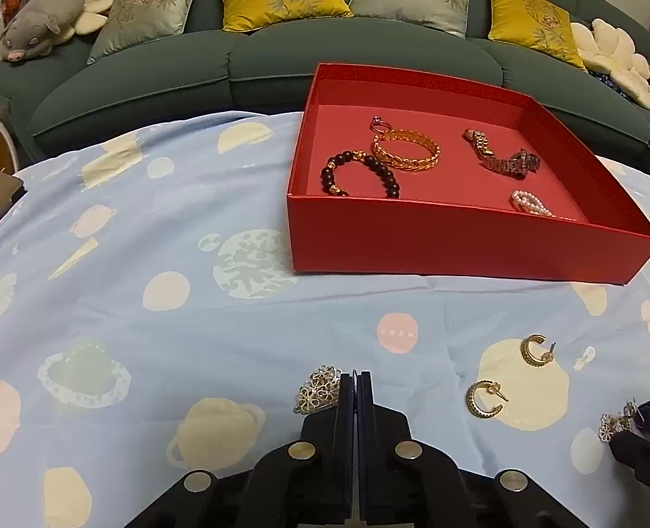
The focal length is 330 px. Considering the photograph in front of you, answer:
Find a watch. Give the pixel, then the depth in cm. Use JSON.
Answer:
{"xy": [507, 164], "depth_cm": 24.4}

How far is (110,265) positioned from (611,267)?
314mm

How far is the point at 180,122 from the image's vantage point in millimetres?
299

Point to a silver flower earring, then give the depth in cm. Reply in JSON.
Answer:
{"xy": [321, 397], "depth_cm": 12.9}

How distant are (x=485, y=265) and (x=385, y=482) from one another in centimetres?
13.1

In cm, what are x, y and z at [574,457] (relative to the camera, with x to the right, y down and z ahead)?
(11.3, 8.6, 10.1)

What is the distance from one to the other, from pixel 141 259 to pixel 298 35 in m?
0.80

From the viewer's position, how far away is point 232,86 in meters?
0.72

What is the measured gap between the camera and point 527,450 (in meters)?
0.11

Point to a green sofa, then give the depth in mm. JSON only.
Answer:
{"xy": [259, 64], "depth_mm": 688}

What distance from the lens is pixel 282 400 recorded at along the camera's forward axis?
0.424 feet

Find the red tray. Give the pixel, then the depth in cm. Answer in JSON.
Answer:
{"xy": [464, 247], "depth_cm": 15.3}

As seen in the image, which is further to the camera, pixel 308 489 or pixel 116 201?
pixel 116 201

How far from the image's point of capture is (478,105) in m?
0.31

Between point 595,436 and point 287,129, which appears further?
point 287,129

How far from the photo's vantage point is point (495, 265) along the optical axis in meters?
0.16

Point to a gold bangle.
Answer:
(406, 150)

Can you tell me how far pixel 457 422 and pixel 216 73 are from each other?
2.787ft

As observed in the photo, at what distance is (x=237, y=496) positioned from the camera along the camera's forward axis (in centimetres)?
6.3

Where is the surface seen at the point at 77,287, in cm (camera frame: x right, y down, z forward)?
(-15.1, 0.9, 16.1)

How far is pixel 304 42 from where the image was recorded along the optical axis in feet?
2.29

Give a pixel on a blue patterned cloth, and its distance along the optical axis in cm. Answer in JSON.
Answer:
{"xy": [139, 290], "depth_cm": 16.8}

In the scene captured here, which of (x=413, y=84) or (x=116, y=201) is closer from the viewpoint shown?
(x=116, y=201)
